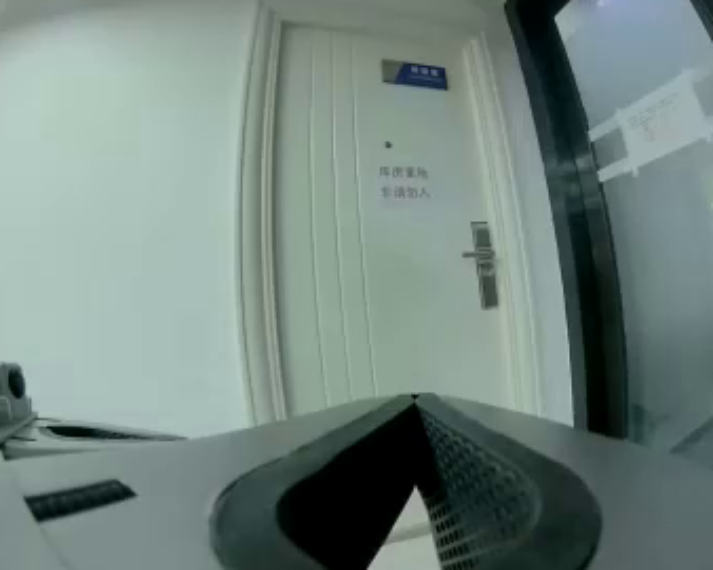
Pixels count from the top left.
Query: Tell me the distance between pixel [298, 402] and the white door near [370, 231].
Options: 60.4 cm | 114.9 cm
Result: 60.4 cm
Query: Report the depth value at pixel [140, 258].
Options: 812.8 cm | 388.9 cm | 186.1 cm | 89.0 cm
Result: 89.0 cm
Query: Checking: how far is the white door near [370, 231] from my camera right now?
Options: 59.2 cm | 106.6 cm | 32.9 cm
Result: 106.6 cm
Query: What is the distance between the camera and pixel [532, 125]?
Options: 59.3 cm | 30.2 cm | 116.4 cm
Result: 116.4 cm
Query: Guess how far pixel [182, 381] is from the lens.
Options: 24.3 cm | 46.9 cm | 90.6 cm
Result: 90.6 cm
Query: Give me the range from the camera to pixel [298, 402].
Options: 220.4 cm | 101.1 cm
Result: 101.1 cm
